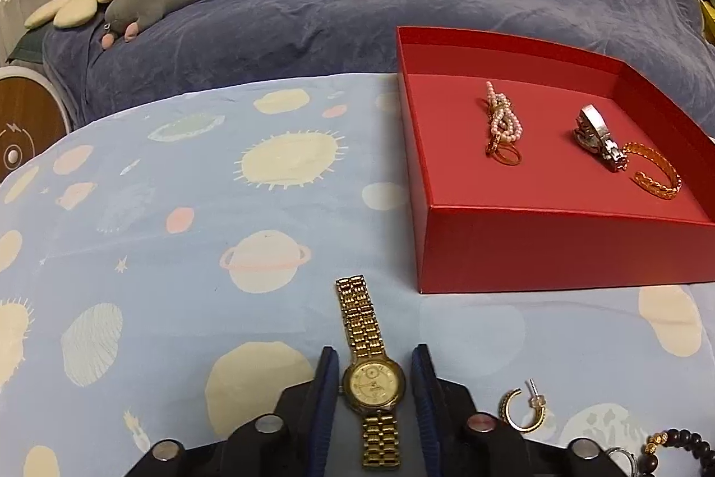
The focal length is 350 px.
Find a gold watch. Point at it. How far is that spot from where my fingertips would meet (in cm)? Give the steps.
Where the fingertips would meet: at (377, 363), depth ≈ 13.1 cm
Gold watch: at (374, 377), depth ≈ 11.7 cm
Forward = object depth − fingertip depth = 11.7 − 13.1 = -1.4 cm
Right of the fingertips ≈ -0.1 cm
Down from the fingertips ≈ 0.2 cm
Distance = √(forward² + right² + down²) = √((-1.4)² + (-0.1)² + 0.2²) = 1.4 cm
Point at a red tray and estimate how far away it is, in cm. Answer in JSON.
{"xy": [554, 221], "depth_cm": 10.7}
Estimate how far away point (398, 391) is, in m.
0.114
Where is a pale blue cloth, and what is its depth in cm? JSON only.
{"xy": [152, 302], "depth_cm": 14.3}
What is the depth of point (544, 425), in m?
0.109
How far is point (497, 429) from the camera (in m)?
0.075
